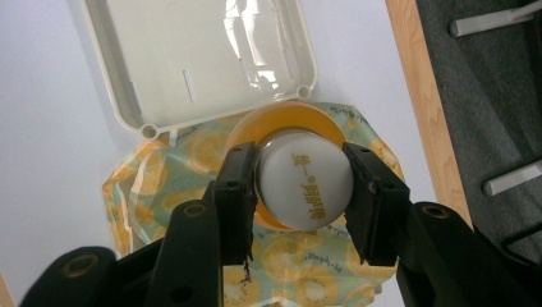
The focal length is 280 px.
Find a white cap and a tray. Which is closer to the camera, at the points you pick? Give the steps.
White cap: pixel (304, 179), depth ≈ 9.0 cm
Tray: pixel (129, 108), depth ≈ 28.1 cm
Depths: 9.0 < 28.1
Answer: white cap
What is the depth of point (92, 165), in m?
0.275
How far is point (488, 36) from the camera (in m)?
1.248
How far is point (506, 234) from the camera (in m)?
1.321
